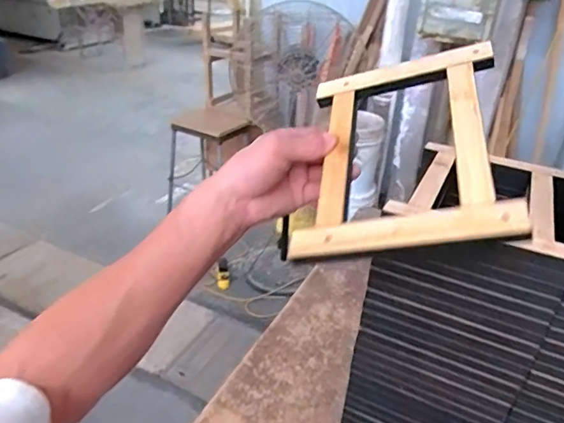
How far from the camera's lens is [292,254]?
0.388m

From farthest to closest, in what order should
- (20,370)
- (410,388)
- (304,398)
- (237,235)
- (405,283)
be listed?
(304,398)
(410,388)
(405,283)
(237,235)
(20,370)

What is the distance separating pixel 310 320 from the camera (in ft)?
4.226

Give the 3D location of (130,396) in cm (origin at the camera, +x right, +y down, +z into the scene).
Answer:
(-60.2, 73.5, 187.3)

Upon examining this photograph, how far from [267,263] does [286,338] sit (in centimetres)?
148.7

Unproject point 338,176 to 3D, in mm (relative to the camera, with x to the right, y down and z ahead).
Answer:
(51, -31, 425)

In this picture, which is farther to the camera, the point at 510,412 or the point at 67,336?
the point at 510,412

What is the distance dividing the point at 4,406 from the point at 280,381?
828 millimetres

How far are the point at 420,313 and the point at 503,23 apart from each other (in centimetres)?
225.3

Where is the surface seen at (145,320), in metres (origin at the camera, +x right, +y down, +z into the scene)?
(-0.117, 0.094, 0.406)

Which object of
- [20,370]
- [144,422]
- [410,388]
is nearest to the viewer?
[20,370]

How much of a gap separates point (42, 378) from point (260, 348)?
859 mm

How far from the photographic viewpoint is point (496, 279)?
1.533ft

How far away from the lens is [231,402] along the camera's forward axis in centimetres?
103.2

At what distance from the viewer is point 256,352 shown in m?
1.166

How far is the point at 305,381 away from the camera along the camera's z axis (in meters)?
1.092

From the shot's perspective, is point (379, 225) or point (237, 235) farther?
point (237, 235)

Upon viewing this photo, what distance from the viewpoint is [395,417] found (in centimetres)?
61.2

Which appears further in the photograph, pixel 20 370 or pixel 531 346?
pixel 531 346

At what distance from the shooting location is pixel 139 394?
1892 millimetres

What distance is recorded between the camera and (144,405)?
1848mm

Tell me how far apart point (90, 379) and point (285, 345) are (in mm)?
850

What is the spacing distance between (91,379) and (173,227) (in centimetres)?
14.2
